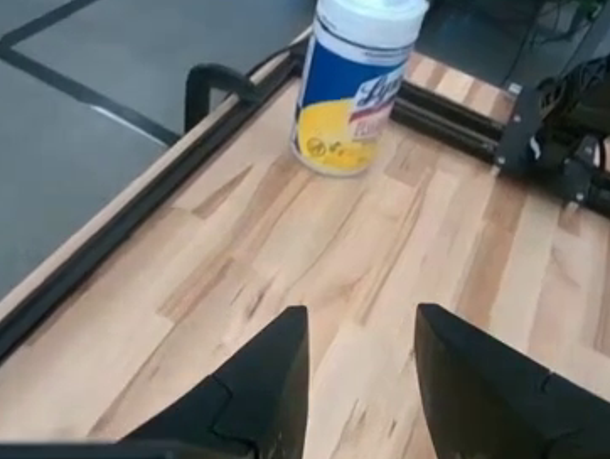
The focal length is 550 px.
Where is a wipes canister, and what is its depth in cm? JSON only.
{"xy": [371, 4], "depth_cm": 52.3}
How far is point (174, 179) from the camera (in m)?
0.599
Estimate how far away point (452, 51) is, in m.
2.432
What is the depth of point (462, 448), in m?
0.081
